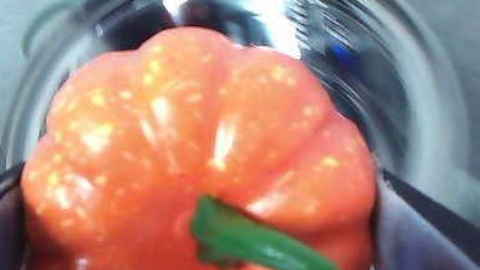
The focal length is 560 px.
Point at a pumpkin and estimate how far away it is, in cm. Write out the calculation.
Pixel: (201, 197)
Edge pixels: (24, 199), (374, 199)
Size in the image = 374 - 24 = 350 px
Physical size ≈ 6.3 cm
Distance from the camera = focal length × physical size / size in the image = 560 × 6.3 / 350 = 10.1 cm
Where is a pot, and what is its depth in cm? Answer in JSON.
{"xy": [288, 33], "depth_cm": 36.3}
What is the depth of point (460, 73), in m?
0.426
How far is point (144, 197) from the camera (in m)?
0.095
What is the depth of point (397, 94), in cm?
30.5
